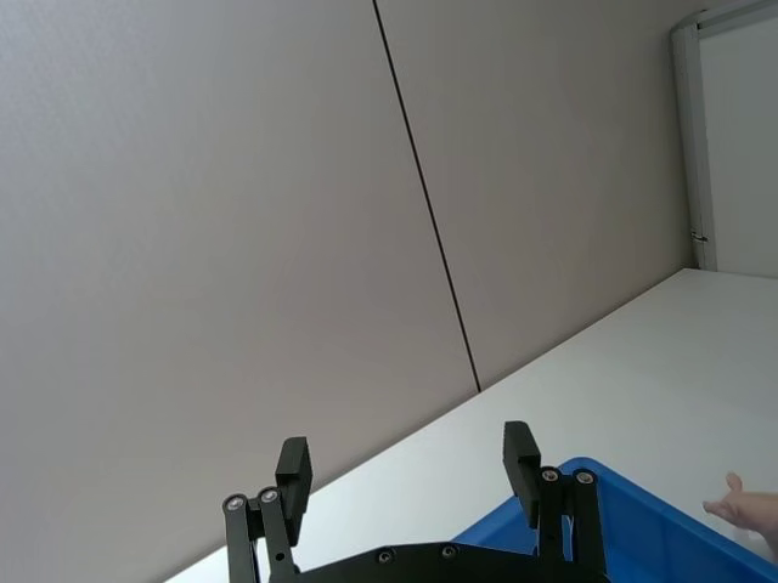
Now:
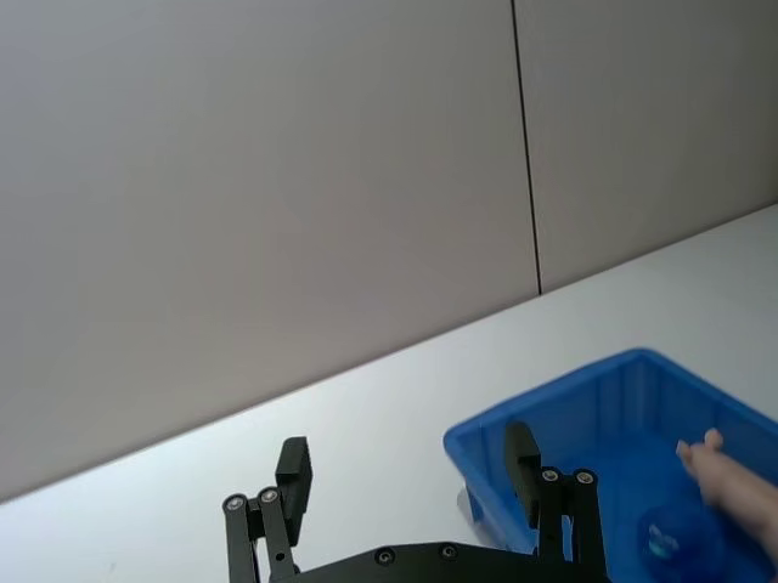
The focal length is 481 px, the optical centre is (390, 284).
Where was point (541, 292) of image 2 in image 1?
[480, 388]
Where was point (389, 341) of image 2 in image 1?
[330, 469]
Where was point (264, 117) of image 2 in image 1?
[171, 263]
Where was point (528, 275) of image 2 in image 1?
[464, 374]
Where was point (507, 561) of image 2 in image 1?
on the gripper
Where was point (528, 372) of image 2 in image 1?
[475, 486]
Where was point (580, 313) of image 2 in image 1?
[519, 410]
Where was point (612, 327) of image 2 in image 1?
[551, 422]
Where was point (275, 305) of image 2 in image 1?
[200, 454]
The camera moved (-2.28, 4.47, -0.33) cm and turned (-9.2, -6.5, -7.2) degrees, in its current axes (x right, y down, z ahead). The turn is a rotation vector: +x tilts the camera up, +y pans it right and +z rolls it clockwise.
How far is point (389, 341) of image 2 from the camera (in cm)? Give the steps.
Match in image 1: (330, 469)
Lens distortion: small
With the camera's turn undone = (330, 469) rotated by (9.2, 6.5, 7.2) degrees = (370, 379)
Disparity in y = 379 - 341 = 38 px
Pixels from centre = 379 - 284 = 95 px
Depth = (focal length * move down - pixels from centre * move ahead) / disparity = (481 * 4.47 - 95 * (-0.33)) / 38 = (2150.07 - (-31.35)) / 38 = 2181.42 / 38 = 57.4 cm
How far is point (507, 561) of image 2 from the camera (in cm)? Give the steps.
Match in image 1: it moves with the camera, so can't triangulate
Estimated depth ~ 11.9 cm
